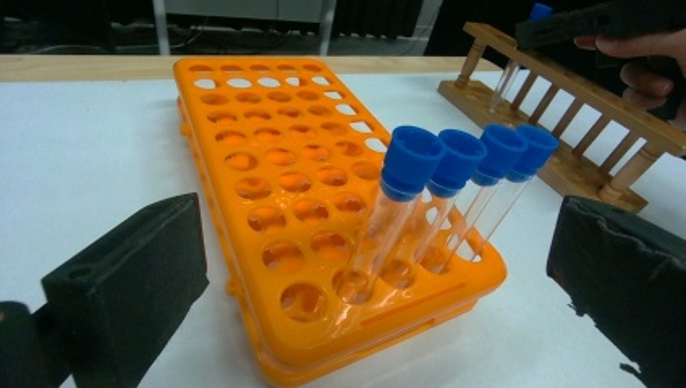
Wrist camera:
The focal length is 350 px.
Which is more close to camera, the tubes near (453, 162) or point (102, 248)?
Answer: Point (102, 248).
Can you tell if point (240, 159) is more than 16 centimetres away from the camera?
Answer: Yes.
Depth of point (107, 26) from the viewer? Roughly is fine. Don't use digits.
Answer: One hundred thirty-one centimetres.
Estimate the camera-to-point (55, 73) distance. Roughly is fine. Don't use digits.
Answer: Thirty-three centimetres.
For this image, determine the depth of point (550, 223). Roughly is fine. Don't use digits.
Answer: Twenty-nine centimetres.
